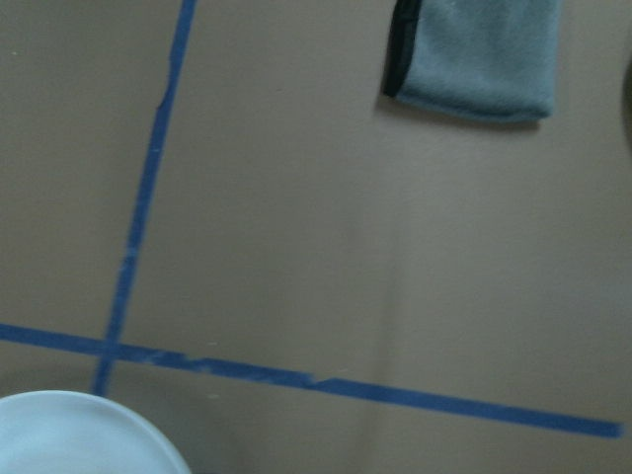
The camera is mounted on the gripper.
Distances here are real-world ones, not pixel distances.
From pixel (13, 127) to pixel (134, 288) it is 13.8 centimeters.
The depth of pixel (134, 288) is 28.8 centimeters.
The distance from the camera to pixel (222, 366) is 28.1 centimeters.
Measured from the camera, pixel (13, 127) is 30.4 centimeters away.
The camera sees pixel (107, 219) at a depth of 29.5 centimeters.
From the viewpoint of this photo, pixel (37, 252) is 29.1 centimeters away.
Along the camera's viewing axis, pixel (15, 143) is 30.2 centimeters out.
